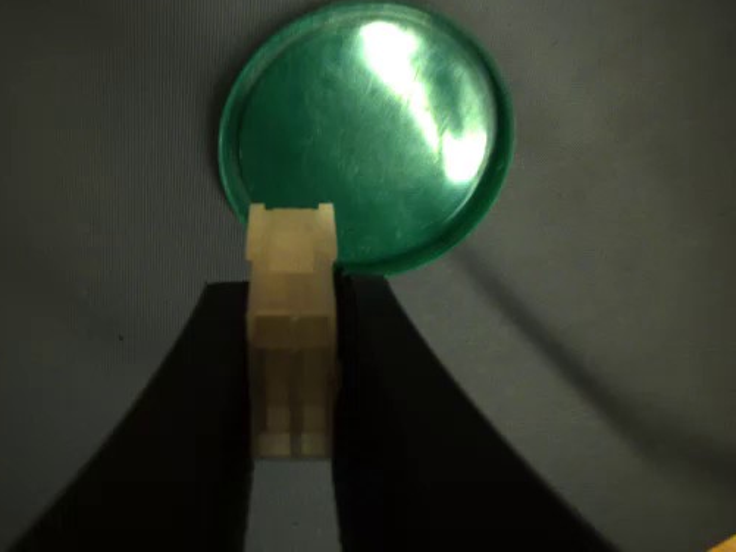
Given the green lid and the white terminal, the farther one from the lens is the green lid.
